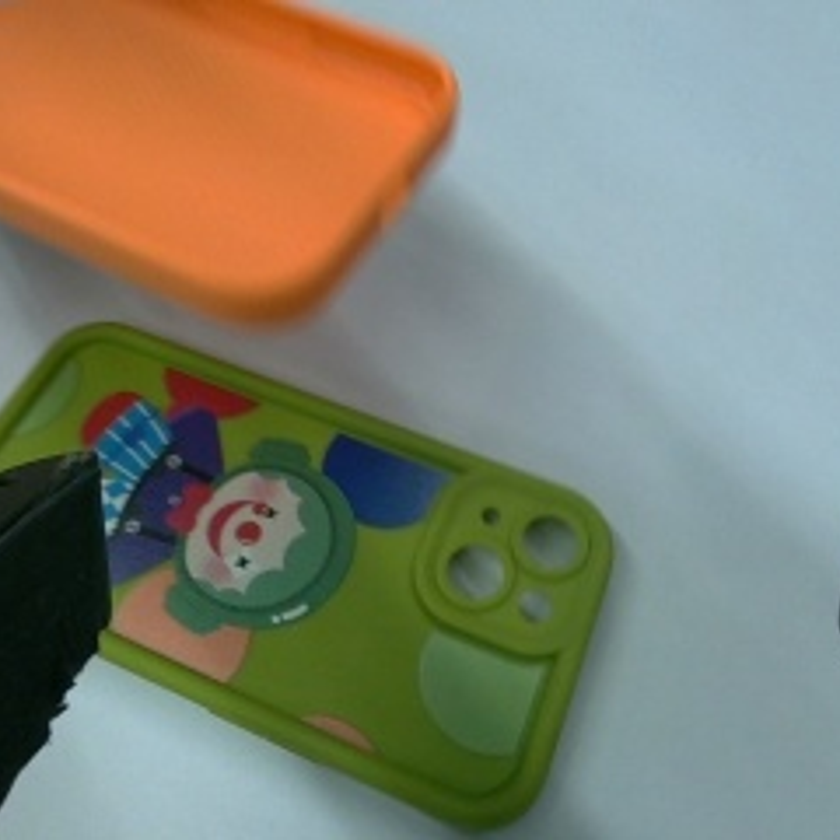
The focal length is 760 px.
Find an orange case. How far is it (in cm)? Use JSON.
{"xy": [201, 138], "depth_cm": 15.1}
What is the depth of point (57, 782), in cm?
15.9
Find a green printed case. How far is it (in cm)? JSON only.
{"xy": [358, 575], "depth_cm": 16.8}
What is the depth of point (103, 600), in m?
0.081
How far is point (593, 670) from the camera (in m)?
0.167
